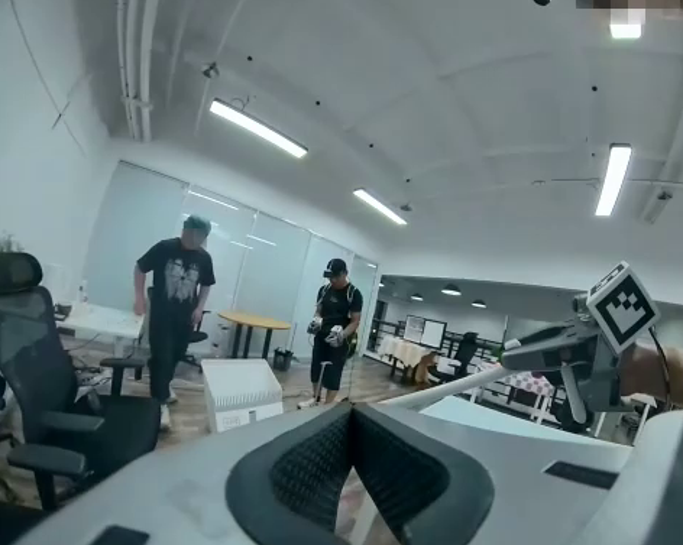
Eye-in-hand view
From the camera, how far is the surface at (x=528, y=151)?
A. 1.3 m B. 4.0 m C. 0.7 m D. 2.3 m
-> D
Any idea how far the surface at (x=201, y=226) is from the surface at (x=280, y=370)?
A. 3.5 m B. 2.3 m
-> B
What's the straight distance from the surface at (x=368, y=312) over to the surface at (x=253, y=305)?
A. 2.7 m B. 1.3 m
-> A
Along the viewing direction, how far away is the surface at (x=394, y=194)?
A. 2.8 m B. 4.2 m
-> B
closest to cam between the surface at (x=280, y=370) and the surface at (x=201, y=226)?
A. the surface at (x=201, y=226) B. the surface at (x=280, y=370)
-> A
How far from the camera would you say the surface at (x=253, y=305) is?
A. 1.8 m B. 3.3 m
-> B
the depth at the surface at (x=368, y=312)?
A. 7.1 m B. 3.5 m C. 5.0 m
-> C
